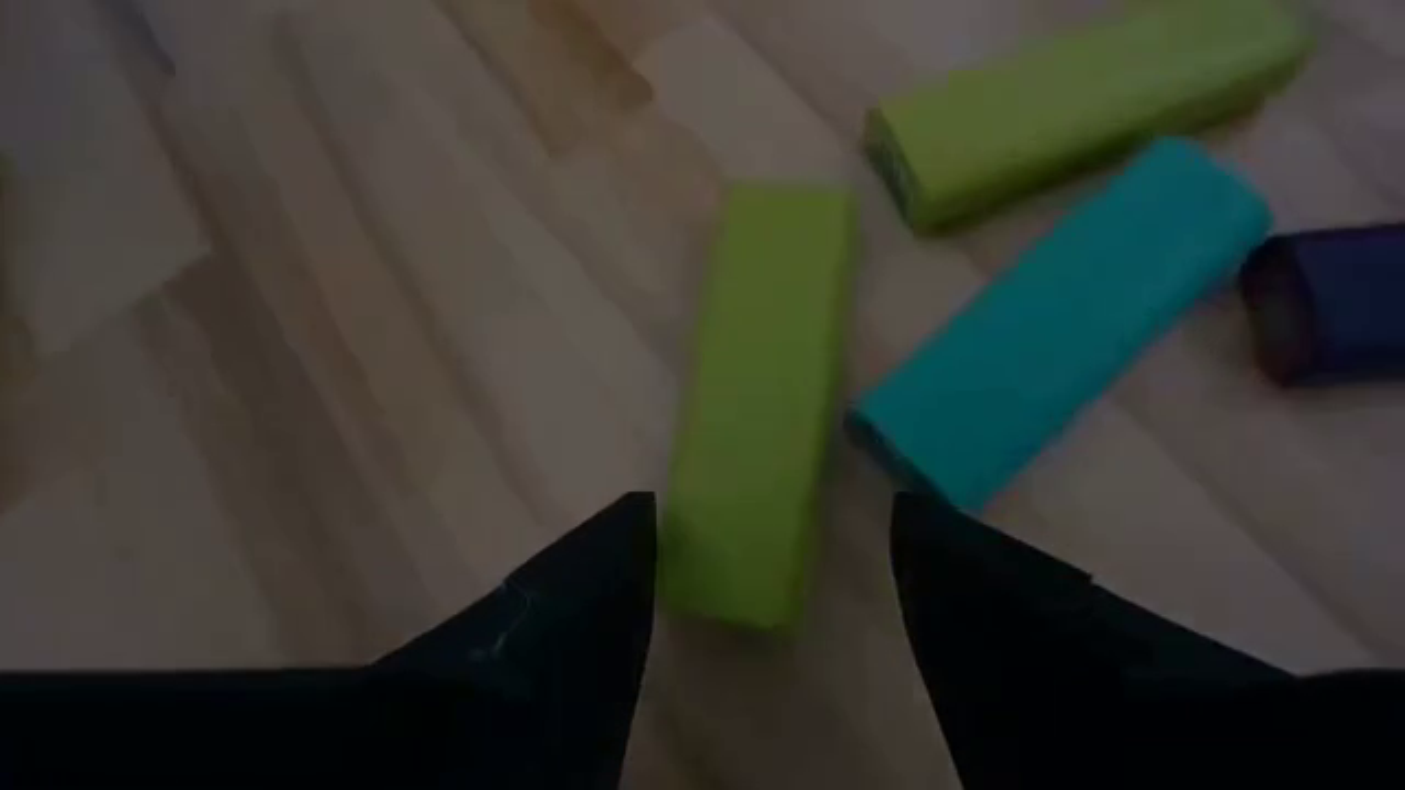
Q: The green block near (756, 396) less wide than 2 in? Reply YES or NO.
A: YES
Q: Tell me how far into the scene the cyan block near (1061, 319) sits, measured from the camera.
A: Close to 11.5 cm.
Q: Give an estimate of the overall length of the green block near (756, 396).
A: Looks like 7.6 cm.
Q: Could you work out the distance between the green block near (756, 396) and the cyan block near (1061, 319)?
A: It comes to 5.1 cm.
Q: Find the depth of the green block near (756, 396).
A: Roughly 11.6 cm.
